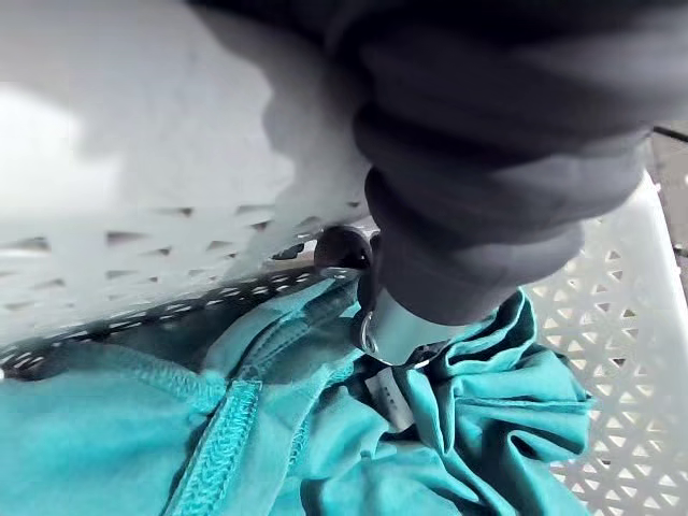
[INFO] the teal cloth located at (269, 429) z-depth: 5 in
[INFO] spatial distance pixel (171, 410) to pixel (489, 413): 5 in
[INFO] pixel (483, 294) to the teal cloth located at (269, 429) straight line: 4 in
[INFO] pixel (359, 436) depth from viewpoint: 5 in
